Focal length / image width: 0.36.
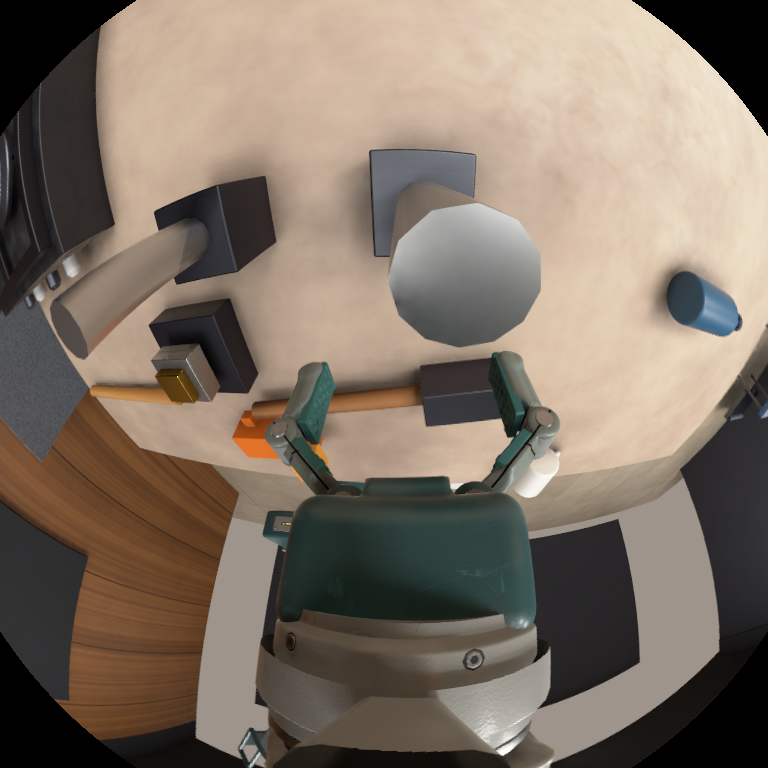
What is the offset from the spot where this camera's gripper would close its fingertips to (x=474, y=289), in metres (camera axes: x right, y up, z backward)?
(0.009, 0.014, 0.063)

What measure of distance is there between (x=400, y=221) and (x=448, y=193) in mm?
16

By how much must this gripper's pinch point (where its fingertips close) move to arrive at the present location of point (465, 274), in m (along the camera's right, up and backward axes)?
(0.006, 0.017, 0.065)

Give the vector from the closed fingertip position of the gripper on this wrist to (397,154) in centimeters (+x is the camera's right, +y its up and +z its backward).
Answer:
(-0.3, 13.9, -1.3)

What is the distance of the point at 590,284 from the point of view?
23.3 centimetres

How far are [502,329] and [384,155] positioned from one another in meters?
0.152

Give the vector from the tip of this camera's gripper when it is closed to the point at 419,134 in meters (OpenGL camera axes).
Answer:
(0.018, 0.197, -0.039)

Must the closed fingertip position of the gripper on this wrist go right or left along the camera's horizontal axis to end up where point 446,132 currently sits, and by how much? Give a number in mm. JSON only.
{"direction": "right", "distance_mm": 40}

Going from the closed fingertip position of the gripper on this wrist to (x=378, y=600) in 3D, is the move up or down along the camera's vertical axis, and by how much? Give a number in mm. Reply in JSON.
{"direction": "down", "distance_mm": 49}

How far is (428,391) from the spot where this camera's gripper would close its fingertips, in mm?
182

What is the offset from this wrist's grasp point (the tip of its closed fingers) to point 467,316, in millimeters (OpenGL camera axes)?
(8, 9, 58)

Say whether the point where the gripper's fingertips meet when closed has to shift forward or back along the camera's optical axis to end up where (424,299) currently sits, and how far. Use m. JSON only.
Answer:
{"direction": "back", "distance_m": 0.060}

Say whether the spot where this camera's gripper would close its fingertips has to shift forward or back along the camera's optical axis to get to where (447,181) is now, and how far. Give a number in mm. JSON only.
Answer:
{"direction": "forward", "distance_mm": 23}

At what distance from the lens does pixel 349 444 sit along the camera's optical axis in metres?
0.464

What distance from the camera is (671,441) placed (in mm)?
455

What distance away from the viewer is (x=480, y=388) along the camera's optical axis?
284 millimetres

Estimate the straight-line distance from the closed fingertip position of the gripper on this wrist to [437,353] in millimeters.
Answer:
208

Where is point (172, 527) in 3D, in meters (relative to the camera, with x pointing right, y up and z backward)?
(-1.754, -1.190, -1.586)

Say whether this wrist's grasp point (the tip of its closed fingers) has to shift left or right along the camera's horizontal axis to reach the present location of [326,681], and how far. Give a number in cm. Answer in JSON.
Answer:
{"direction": "left", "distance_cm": 2.0}
